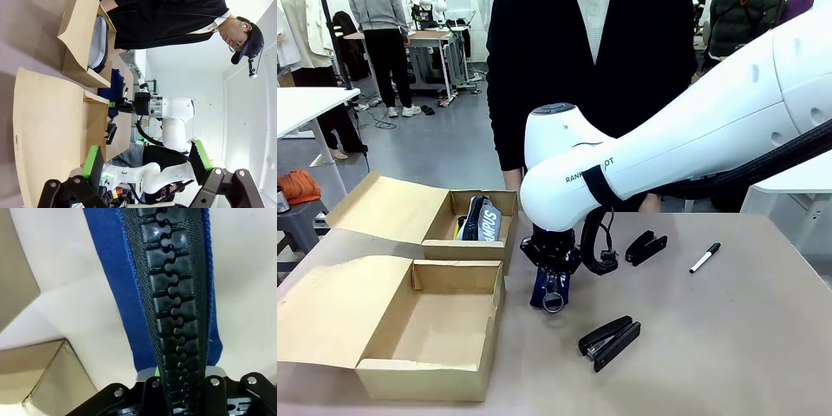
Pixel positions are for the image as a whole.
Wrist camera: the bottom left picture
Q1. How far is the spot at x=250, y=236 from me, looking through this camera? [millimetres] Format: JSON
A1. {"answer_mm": 149}

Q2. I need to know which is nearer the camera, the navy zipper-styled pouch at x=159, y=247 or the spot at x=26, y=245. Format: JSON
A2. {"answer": "navy zipper-styled pouch at x=159, y=247"}

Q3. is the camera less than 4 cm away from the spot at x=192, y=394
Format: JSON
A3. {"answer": false}

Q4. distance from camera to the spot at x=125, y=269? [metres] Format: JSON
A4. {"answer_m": 0.156}

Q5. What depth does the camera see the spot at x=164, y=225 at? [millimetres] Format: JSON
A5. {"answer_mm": 63}

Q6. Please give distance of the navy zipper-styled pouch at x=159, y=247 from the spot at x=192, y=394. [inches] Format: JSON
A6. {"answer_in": 2.7}

